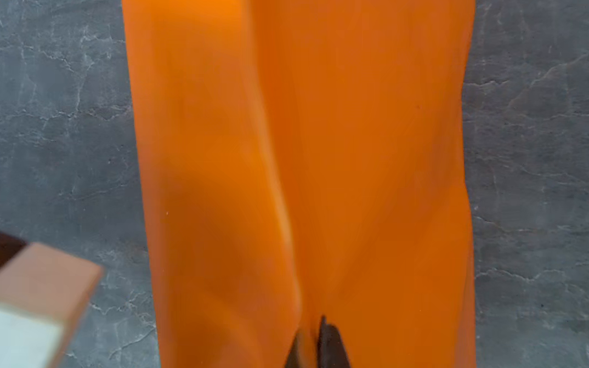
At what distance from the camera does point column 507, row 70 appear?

about 19.6 cm

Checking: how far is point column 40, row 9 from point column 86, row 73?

about 8.9 cm

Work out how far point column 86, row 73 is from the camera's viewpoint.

about 30.8 cm

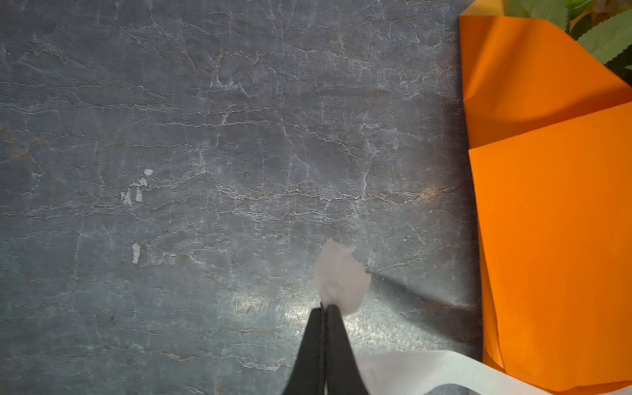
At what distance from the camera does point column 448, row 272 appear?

about 21.0 cm

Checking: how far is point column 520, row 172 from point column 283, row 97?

about 18.5 cm

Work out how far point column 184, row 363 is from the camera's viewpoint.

about 20.5 cm

